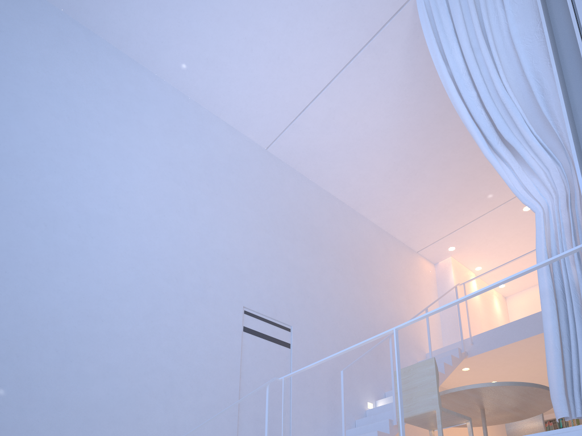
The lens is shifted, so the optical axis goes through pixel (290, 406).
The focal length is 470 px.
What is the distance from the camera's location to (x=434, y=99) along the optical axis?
285 centimetres

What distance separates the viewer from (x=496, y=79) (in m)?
1.78

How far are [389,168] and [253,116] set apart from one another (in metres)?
1.03

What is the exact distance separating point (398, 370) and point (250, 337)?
1.23 meters

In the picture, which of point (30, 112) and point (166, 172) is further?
point (166, 172)

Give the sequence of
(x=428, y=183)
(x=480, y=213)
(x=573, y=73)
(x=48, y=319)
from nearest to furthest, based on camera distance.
(x=573, y=73) < (x=48, y=319) < (x=428, y=183) < (x=480, y=213)

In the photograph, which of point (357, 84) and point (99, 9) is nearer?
point (99, 9)

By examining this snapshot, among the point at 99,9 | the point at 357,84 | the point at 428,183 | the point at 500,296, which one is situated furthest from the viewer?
the point at 500,296

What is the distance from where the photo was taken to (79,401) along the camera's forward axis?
6.57ft

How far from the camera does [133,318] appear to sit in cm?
226

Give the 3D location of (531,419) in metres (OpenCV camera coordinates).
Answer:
(1.23, 0.07, 2.39)

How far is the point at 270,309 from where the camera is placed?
288 cm

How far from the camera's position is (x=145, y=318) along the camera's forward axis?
230cm

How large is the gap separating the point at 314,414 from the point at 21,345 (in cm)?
162

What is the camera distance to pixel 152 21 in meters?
2.46

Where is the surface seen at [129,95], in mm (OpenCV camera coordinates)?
(-886, -1705, 2563)

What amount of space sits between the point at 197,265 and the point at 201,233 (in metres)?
0.22

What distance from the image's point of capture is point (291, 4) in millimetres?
2373

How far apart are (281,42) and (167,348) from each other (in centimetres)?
180

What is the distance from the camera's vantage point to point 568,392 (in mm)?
1381

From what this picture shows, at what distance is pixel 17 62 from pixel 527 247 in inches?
155

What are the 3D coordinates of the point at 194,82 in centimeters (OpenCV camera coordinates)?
(-57, -192, 277)

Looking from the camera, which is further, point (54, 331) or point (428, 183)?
point (428, 183)
